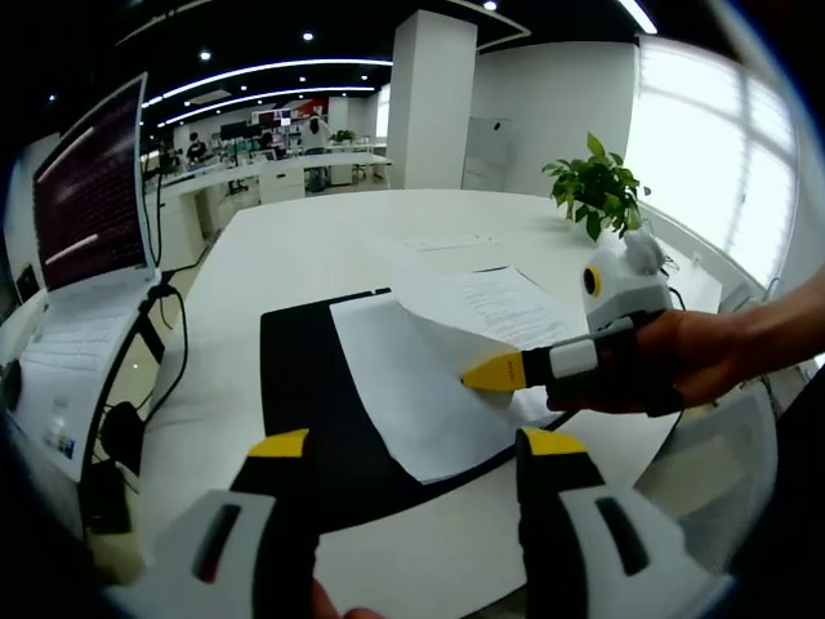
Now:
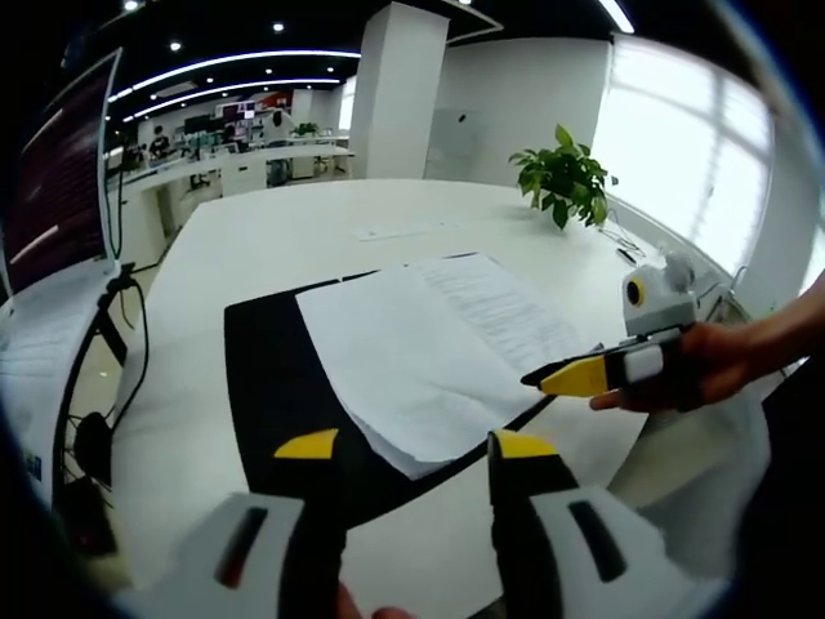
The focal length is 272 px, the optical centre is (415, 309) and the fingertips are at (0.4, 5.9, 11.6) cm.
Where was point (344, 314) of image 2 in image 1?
[376, 326]
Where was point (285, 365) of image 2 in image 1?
[316, 371]
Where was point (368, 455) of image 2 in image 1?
[385, 459]
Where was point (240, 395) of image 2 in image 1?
[271, 394]
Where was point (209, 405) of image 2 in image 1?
[241, 402]
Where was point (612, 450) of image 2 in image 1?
[637, 453]
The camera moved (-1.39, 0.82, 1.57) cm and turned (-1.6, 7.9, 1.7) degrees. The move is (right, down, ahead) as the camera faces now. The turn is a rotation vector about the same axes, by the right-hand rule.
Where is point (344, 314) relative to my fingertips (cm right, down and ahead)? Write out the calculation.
Same point in image 1: (376, 326)
Lens distortion: small
Corrected for the turn = (376, 326) rotated by (1.6, -7.9, -1.7) degrees = (337, 321)
Parallax in x = 337 - 344 = -7 px, too small to triangulate
Estimated depth ≈ 34.6 cm
Right of the camera ≈ -9.2 cm
Down from the camera ≈ 0.6 cm
From the fingertips = (right, down, depth) - fingertips = (-9.2, 0.6, 34.6) - (0.4, 5.9, 11.6) = (-9.6, -5.3, 23.0) cm
If I closed now, would that point be between the fingertips? no
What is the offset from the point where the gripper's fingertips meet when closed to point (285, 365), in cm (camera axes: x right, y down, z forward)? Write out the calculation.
Same point in image 1: (316, 371)
Lens distortion: too large to triangulate
Estimated depth ≈ 26.9 cm
Right of the camera ≈ -14.2 cm
Down from the camera ≈ 6.1 cm
From the fingertips = (right, down, depth) - fingertips = (-14.2, 6.1, 26.9) - (0.4, 5.9, 11.6) = (-14.6, 0.2, 15.3) cm
If I closed now, would that point be between the fingertips? no
